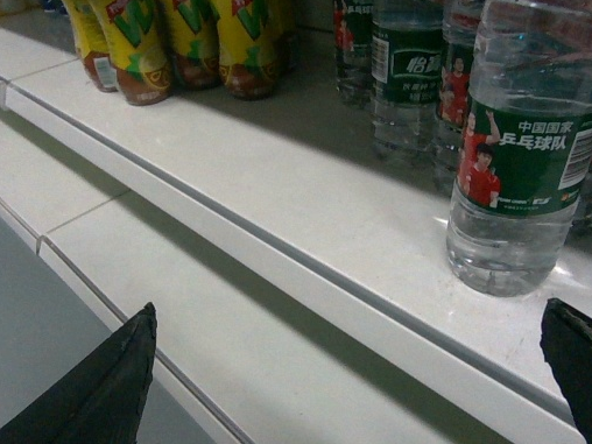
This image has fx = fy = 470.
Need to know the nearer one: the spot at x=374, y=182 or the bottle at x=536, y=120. The bottle at x=536, y=120.
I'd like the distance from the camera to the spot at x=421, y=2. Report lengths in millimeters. 301mm.
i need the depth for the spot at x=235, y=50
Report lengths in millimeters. 483mm.
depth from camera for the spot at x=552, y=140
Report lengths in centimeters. 20.4cm.
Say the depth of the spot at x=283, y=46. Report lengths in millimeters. 510mm.
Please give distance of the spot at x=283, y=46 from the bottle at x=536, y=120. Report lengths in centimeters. 36.3cm.
